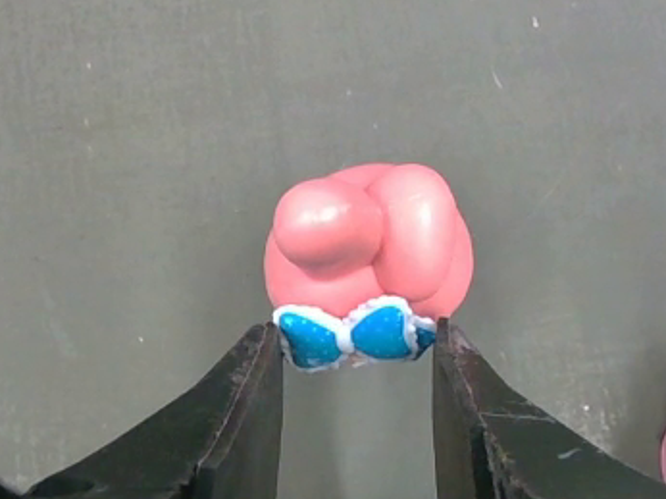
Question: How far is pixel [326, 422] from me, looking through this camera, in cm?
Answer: Depth: 20.5 centimetres.

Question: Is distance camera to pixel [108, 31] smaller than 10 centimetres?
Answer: No.

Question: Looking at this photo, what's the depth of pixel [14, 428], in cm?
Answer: Roughly 20.6 centimetres from the viewpoint.

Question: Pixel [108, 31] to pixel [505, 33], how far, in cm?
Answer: Around 12.5 centimetres, point to point.

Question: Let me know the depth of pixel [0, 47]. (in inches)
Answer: I'd say 9.3 inches.

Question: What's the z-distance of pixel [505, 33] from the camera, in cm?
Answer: 23.7 centimetres or so.

